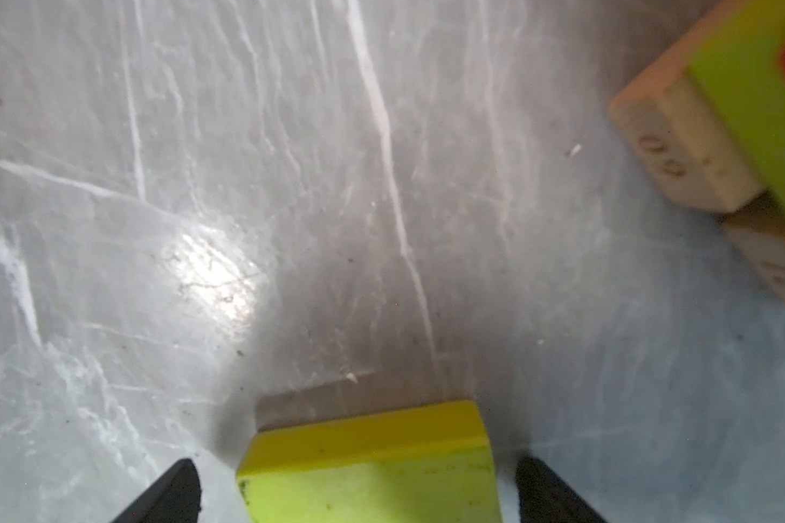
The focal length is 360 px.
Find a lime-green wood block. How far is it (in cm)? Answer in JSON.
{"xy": [371, 488], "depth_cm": 8.5}
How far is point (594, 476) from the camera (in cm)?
9.6
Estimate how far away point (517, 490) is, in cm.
9.9
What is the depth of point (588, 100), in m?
0.072
